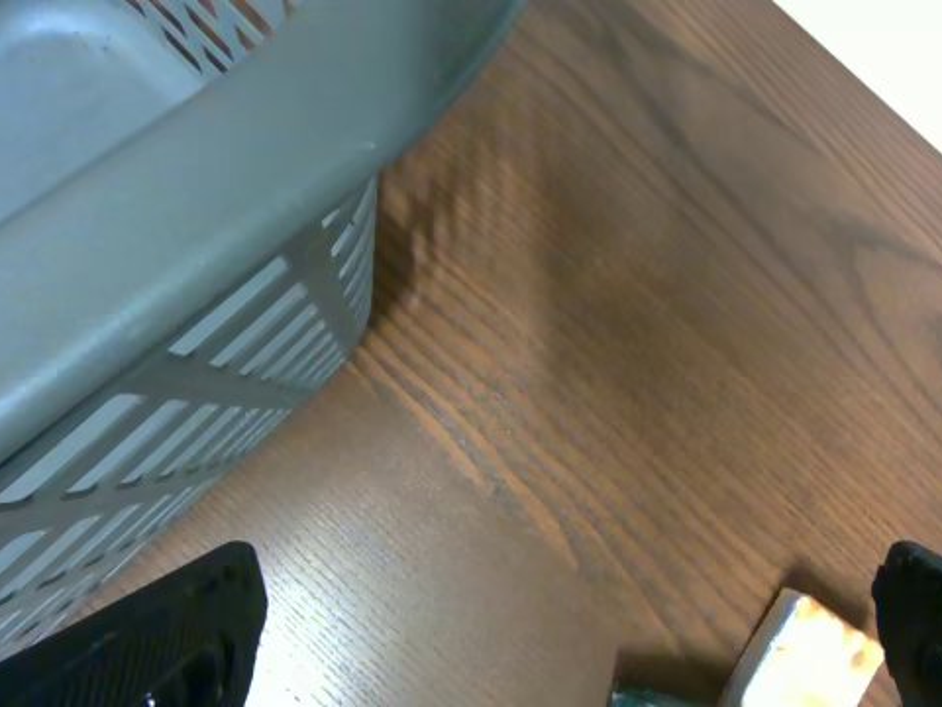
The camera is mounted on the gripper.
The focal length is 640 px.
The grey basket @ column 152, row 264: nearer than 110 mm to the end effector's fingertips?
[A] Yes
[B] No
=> A
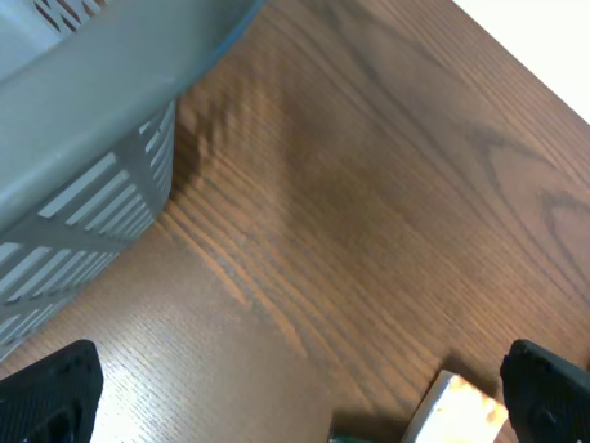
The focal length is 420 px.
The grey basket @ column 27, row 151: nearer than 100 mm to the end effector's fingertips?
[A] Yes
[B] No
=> A
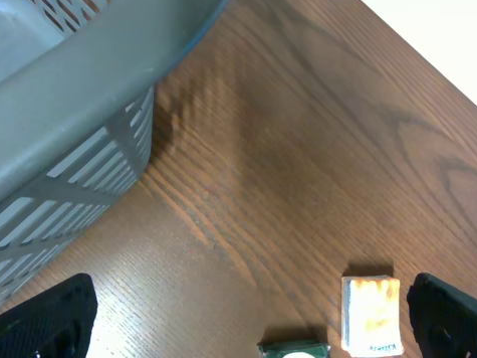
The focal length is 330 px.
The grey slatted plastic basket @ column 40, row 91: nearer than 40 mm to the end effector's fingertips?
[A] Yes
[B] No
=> B
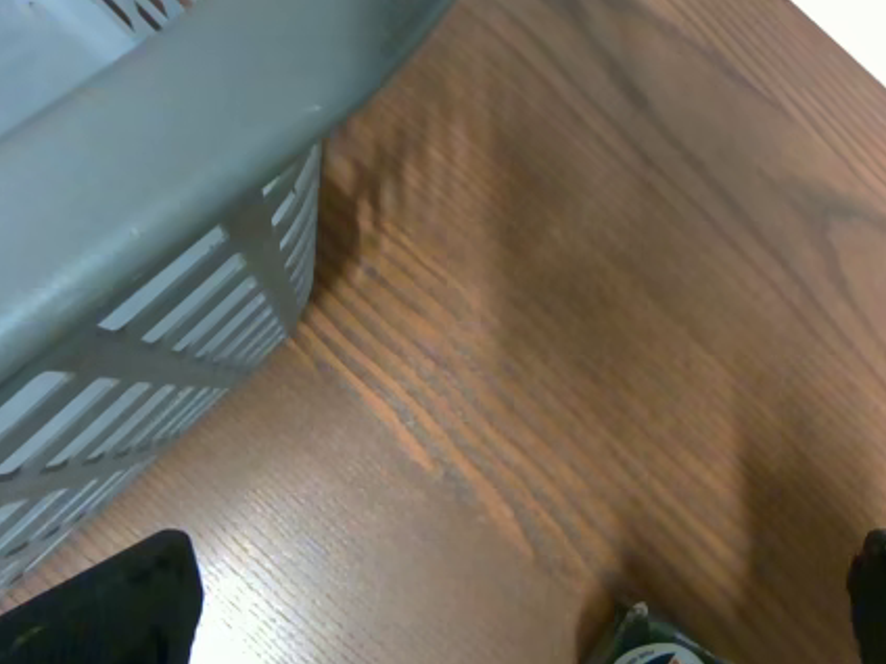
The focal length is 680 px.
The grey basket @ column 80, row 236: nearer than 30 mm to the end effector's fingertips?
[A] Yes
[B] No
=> B
